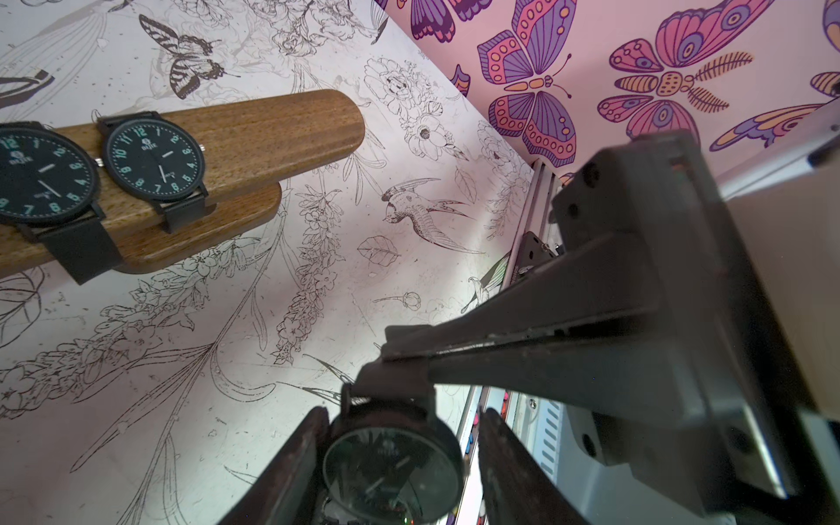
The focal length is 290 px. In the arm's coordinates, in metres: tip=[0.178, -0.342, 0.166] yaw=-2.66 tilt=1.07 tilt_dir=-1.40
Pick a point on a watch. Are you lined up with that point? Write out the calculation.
Watch: at (153, 157)
Spot straight below the gripper: (406, 424)
Error right in the image ≈ -0.113 m
Error up in the image ≈ 0.113 m
Image right, in the arm's axes = (cos(yaw), sin(yaw)) = (cos(-2.66), sin(-2.66)) = (-0.886, -0.463)
Image up, in the arm's axes = (-sin(yaw), cos(yaw)) = (0.463, -0.886)
Move = error right · image right + error up · image up = -0.113 · (-0.886, -0.463) + 0.113 · (0.463, -0.886) = (0.152, -0.048) m
Target = tip + move = (0.178, -0.342) + (0.152, -0.048) = (0.330, -0.390) m
Distance to move = √(0.152² + (-0.048)²) = 0.159 m
Lined up (within 0.02 m)? 0.159 ≥ 0.02, so no
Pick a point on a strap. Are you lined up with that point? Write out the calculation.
Strap: at (80, 245)
Spot straight below the gripper: (406, 424)
Error right in the image ≈ -0.127 m
Error up in the image ≈ 0.068 m
Image right, in the arm's axes = (cos(yaw), sin(yaw)) = (cos(-2.66), sin(-2.66)) = (-0.886, -0.463)
Image up, in the arm's axes = (-sin(yaw), cos(yaw)) = (0.463, -0.886)
Move = error right · image right + error up · image up = -0.127 · (-0.886, -0.463) + 0.068 · (0.463, -0.886) = (0.144, -0.001) m
Target = tip + move = (0.178, -0.342) + (0.144, -0.001) = (0.322, -0.343) m
Distance to move = √(0.144² + (-0.001)²) = 0.144 m
Lined up (within 0.02 m)? 0.144 ≥ 0.02, so no
